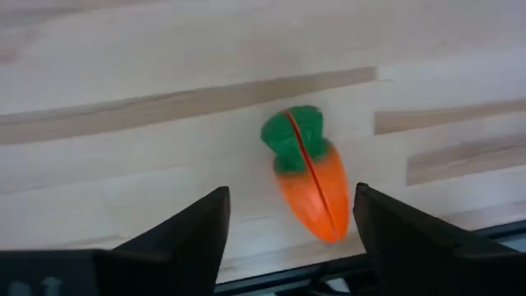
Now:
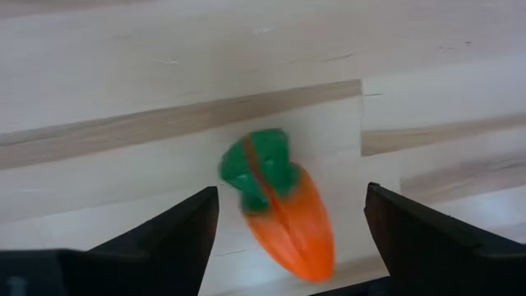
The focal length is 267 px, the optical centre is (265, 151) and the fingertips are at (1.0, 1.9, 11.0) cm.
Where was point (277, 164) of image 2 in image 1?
[313, 133]
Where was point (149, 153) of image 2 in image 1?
[198, 125]
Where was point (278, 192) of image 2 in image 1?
[311, 157]
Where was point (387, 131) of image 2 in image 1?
[396, 113]
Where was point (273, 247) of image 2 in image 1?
[300, 206]
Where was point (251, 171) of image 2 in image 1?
[294, 137]
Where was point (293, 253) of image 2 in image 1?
[317, 213]
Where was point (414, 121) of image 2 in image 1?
[420, 105]
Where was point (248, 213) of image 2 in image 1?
[283, 174]
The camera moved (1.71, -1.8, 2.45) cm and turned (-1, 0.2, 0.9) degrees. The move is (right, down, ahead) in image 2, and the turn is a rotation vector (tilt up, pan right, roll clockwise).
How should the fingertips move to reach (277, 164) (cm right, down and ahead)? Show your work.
Match in image 1: (313, 133)
Lens distortion: small
Without the rotation = (313, 133) rotated by (1, -0.2, -0.9) degrees = (312, 128)
Shift in y = 128 - 164 = -36 px
Pixels from centre = 128 - 151 = -23 px
Depth = (focal length * move down - pixels from centre * move ahead) / shift = (267 * (-1.8) - (-23) * 2.45) / (-36) = (-480.6 - (-56.35)) / (-36) = -424.25 / (-36) = 11.8 cm
Right of the camera = (x - centre x) * depth / focal length = (277 - 265) * 11.8 / 267 = 0.5 cm
Down from the camera = (y - centre y) * depth / focal length = (164 - 151) * 11.8 / 267 = 0.6 cm
Offset = (right, down, depth) - fingertips = (0.5, 0.6, 11.8) - (1.0, 1.9, 11.0) = (-0.5, -1.3, 0.8) cm
Would closing now pinch that exact spot? maybe
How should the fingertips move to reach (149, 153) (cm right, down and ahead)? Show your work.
Match in image 1: (198, 125)
Lens distortion: small
Without the rotation = (198, 125) rotated by (1, -0.2, -0.9) degrees = (196, 121)
Shift in x = 196 - 149 = 47 px
Pixels from centre = 196 - 265 = -69 px
Depth = (focal length * move right - pixels from centre * move ahead) / shift = (267 * 1.71 - (-69) * 2.45) / 47 = (456.57 - (-169.05)) / 47 = 625.62 / 47 = 13.3 cm
Right of the camera = (x - centre x) * depth / focal length = (149 - 265) * 13.3 / 267 = -5.8 cm
Down from the camera = (y - centre y) * depth / focal length = (153 - 151) * 13.3 / 267 = 0.1 cm
Offset = (right, down, depth) - fingertips = (-5.8, 0.1, 13.3) - (1.0, 1.9, 11.0) = (-6.8, -1.8, 2.3) cm
Would closing now pinch that exact spot? no
